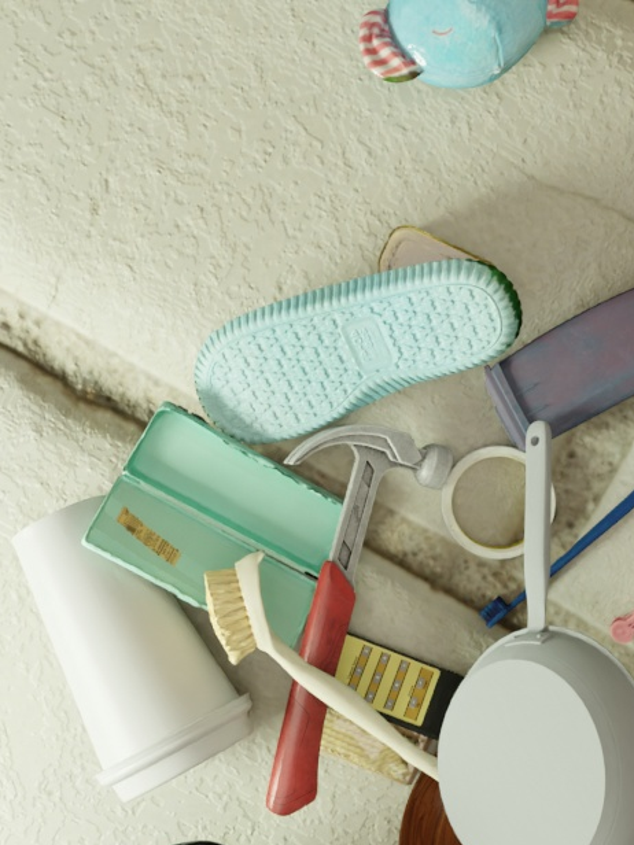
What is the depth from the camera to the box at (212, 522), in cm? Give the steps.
Edges: (111, 485), (313, 597)
Actual span across the view ~ 18.3 cm
Span in the image = sqrt((313 - 111)**2 + (597 - 485)**2) = 231 px
Focal length ~ 1260 px
Depth = focal length * actual span / span in the image = 1260 * 18.3 / 231 = 99.8 cm
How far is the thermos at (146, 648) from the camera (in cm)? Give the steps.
Edges: (55, 510), (185, 773)
Actual span across the view ~ 23.1 cm
Span in the image = sqrt((185 - 55)**2 + (773 - 510)**2) = 293 px
Depth = focal length * actual span / span in the image = 1260 * 23.1 / 293 = 99.3 cm
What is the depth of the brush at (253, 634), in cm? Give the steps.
Edges: (241, 558), (431, 778)
Actual span across the view ~ 22.2 cm
Span in the image = sqrt((431 - 241)**2 + (778 - 558)**2) = 291 px
Depth = focal length * actual span / span in the image = 1260 * 22.2 / 291 = 96.1 cm
